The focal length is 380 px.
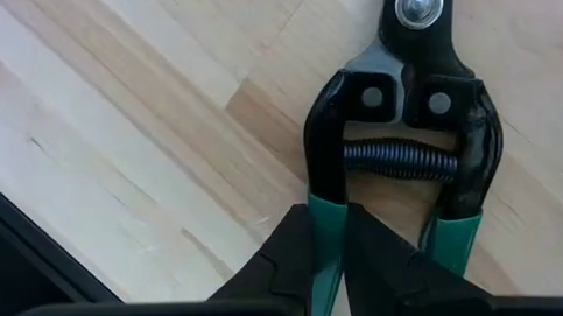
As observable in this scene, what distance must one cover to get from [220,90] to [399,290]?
72 millimetres

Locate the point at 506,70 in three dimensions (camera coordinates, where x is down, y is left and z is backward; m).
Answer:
(-0.020, -0.051, -0.083)

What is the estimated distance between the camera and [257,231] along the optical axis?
0.395 feet

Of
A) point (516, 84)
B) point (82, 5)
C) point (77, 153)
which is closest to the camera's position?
point (516, 84)

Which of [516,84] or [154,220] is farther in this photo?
[154,220]

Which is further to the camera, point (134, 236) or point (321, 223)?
point (134, 236)

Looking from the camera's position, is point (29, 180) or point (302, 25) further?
point (29, 180)

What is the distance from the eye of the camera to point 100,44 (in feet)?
0.381

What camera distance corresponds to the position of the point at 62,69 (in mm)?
124

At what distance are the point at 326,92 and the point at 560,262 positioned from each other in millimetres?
73

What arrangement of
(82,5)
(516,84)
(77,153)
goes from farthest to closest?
(77,153)
(82,5)
(516,84)

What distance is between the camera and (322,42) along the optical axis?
9.5 centimetres

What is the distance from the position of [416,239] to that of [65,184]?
0.123 m

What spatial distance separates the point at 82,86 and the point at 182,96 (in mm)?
37

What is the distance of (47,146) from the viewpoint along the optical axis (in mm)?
137

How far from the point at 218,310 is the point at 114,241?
125 mm

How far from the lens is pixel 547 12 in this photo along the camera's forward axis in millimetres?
77

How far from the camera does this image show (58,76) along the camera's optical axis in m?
0.125

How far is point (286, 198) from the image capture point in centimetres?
11.3

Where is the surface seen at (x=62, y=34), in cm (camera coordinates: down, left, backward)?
(-3.8, 6.8, -11.9)

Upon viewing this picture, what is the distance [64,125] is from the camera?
13.2 cm

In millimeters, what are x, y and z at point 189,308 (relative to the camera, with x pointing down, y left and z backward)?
(14, 8, -35)
